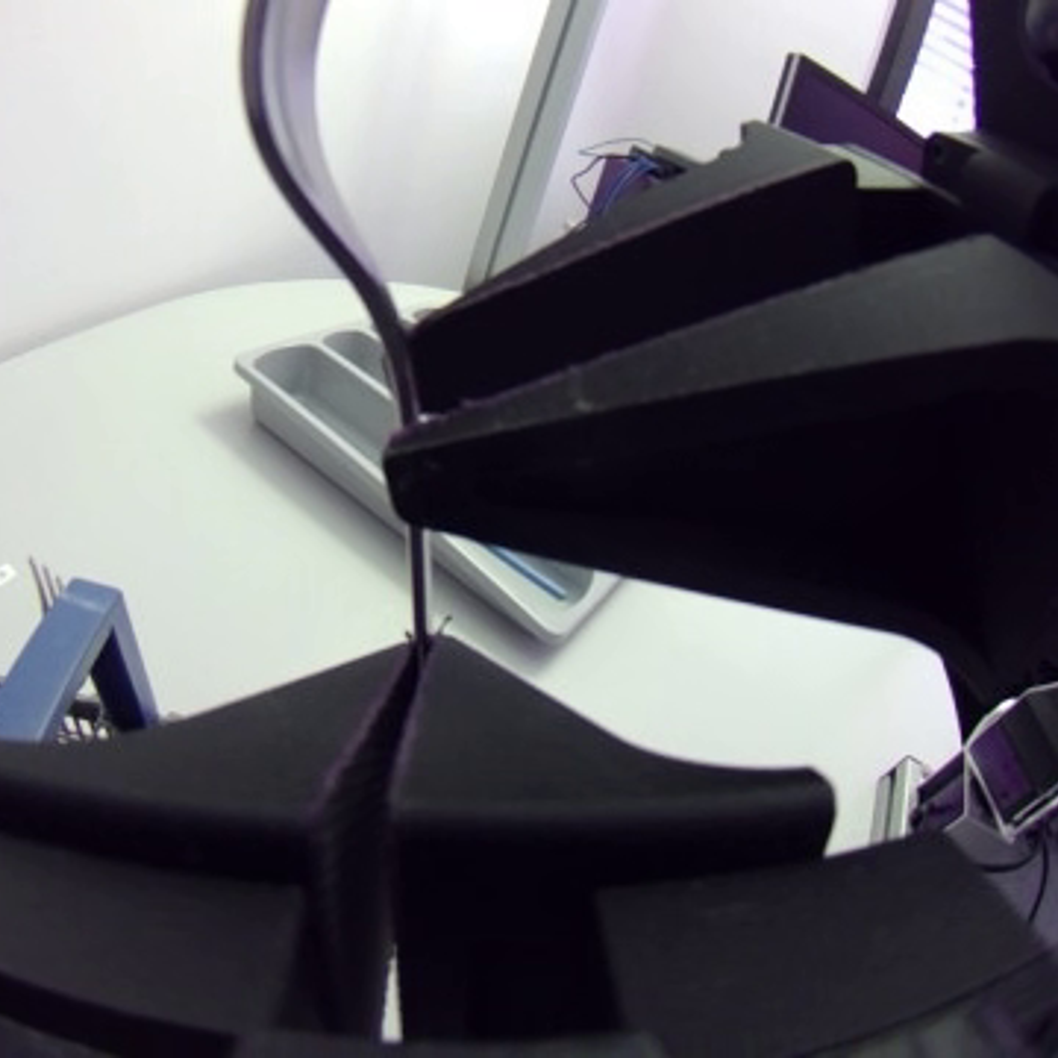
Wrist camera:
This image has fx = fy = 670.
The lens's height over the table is 13.9 in.
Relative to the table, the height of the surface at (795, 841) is 12.6 in.
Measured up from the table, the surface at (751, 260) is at 13.2 in.
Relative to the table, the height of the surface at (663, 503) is 12.5 in.
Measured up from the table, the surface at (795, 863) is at 12.5 in.
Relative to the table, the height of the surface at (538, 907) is 12.2 in.
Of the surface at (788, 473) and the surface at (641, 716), the surface at (788, 473) is higher.
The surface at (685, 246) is 13.2 in above the table.
